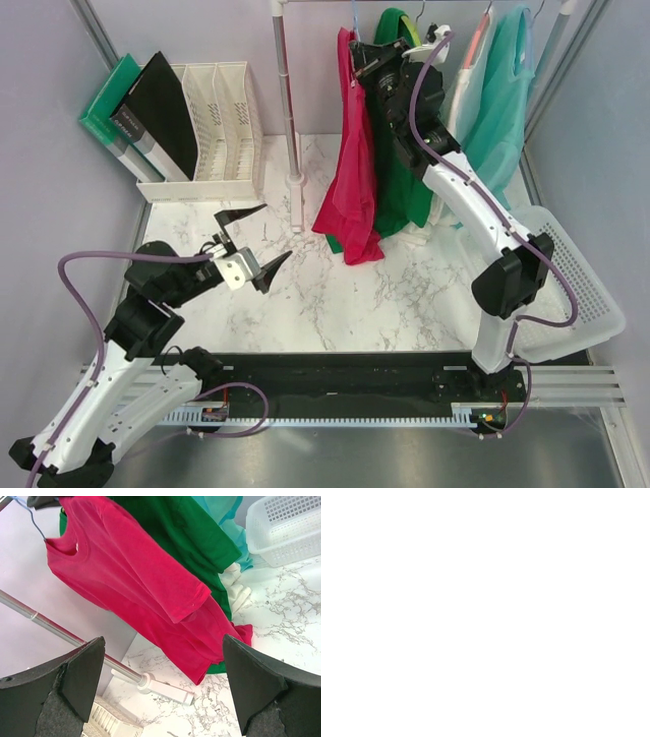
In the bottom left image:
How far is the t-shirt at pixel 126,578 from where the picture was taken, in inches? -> around 15.1 inches
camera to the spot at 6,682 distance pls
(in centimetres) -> around 7.2 centimetres
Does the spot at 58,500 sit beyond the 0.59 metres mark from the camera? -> no
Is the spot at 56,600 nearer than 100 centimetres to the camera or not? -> yes
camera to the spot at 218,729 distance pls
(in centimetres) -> around 44.4 centimetres
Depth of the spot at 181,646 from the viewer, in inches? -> around 21.4 inches
